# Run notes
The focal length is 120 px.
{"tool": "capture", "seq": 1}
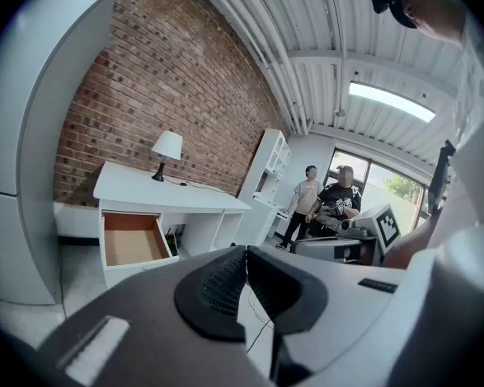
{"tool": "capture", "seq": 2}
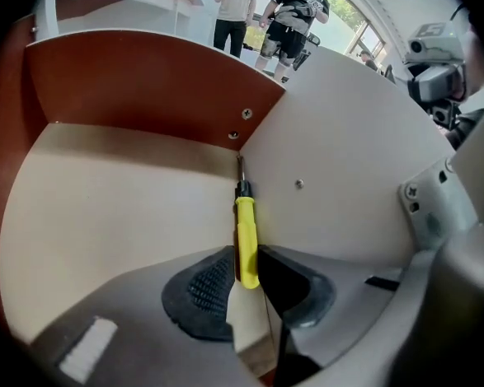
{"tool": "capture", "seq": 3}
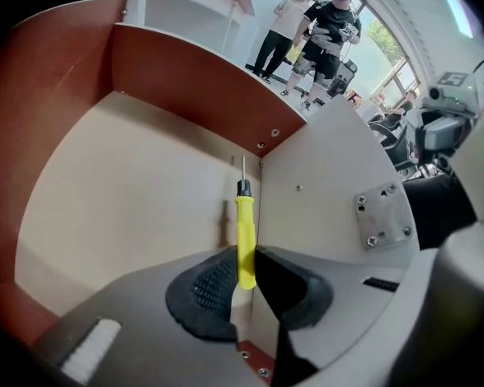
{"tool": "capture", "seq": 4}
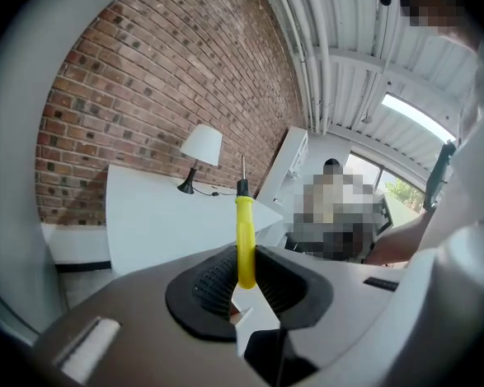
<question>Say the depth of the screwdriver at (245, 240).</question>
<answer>about 4.4 inches</answer>
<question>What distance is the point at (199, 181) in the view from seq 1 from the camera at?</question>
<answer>about 55.7 inches</answer>
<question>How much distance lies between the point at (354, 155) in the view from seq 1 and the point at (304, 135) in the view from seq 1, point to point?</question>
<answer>about 54.5 inches</answer>
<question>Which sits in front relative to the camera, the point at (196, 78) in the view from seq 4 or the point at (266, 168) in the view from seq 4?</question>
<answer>the point at (196, 78) in the view from seq 4</answer>
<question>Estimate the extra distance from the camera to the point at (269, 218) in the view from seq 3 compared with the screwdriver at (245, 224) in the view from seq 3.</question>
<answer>about 1.3 inches</answer>
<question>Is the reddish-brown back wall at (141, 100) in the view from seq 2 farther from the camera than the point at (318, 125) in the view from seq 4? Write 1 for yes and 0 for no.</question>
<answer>0</answer>
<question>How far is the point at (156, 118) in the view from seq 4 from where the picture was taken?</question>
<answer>about 20.7 inches</answer>
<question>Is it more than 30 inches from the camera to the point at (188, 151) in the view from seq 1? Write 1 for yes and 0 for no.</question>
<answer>1</answer>
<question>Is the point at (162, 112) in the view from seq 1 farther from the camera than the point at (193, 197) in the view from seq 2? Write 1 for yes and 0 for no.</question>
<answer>1</answer>
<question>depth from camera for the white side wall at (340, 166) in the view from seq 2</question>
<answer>about 2.5 inches</answer>
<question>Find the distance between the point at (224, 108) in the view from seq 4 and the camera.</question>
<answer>about 32.1 inches</answer>
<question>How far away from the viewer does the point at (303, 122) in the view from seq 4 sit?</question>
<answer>about 90.2 inches</answer>
